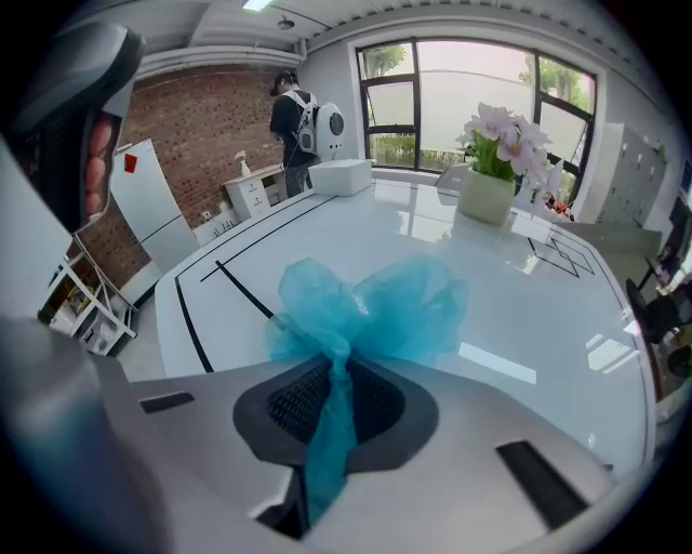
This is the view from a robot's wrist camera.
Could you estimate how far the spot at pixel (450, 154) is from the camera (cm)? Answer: 193 cm
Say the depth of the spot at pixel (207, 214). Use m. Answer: 1.88 m
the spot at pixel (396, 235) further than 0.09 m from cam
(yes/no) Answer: Yes
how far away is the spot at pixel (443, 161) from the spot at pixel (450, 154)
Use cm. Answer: 16 cm
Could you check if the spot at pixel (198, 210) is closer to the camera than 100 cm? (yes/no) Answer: No
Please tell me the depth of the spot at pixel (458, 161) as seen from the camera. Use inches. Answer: 76 in
